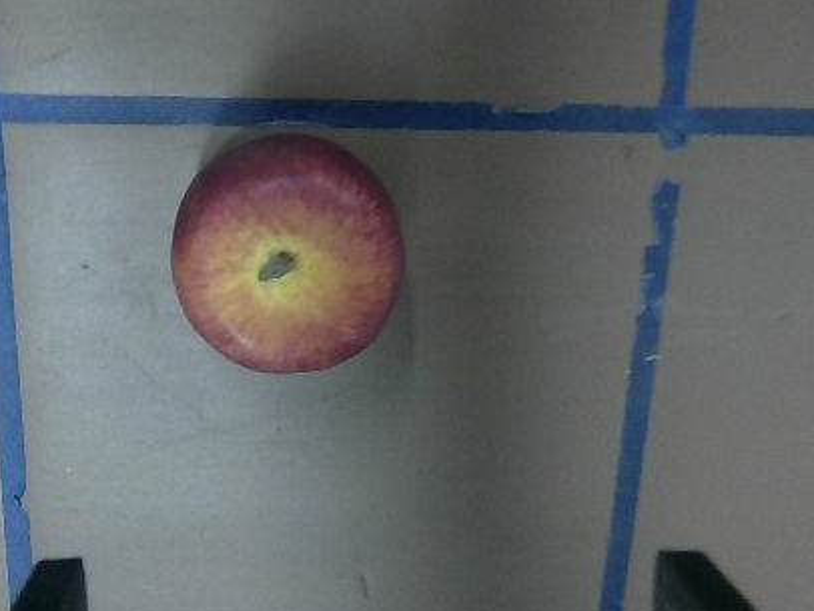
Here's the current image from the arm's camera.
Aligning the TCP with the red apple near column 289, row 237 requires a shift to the left.
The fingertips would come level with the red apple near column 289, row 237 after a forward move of 0.118 meters.
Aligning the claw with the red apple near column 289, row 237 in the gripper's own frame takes 0.014 meters left and 0.046 meters up.
